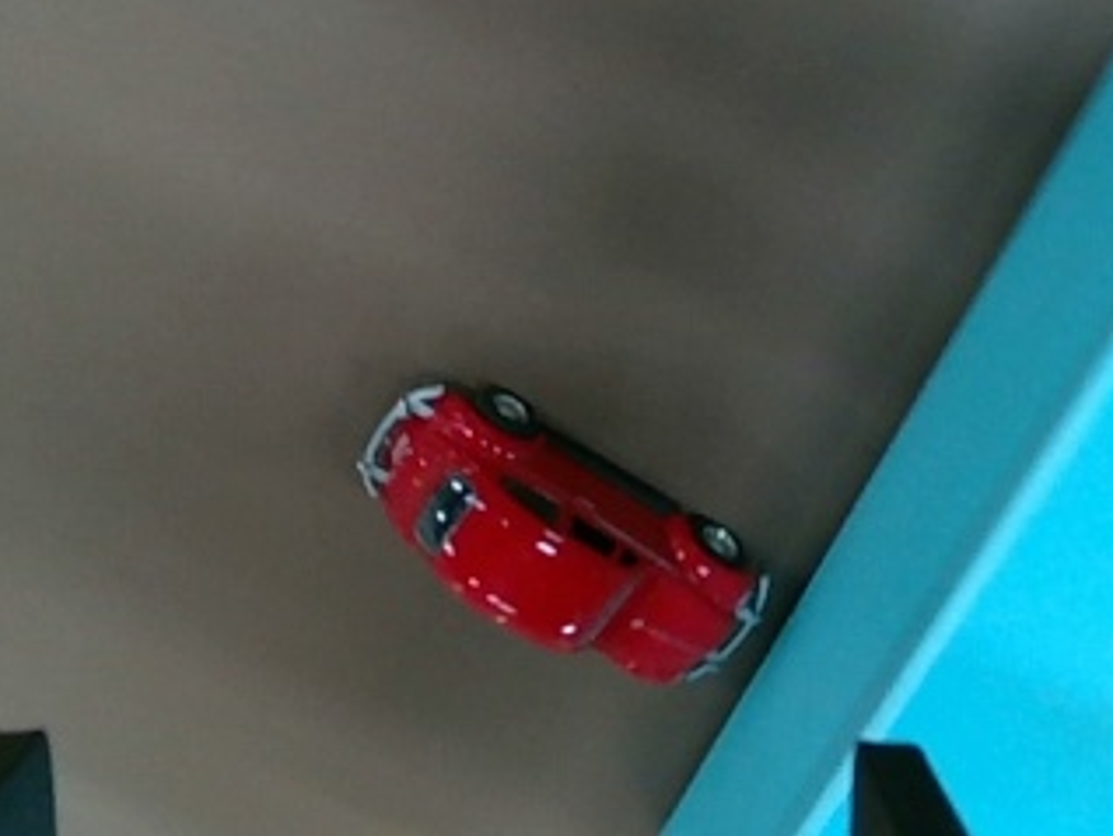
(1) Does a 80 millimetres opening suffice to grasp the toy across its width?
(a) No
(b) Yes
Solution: b
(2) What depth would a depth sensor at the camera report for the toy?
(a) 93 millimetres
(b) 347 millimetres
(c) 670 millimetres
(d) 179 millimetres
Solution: b
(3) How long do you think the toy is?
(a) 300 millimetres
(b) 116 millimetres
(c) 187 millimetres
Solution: b
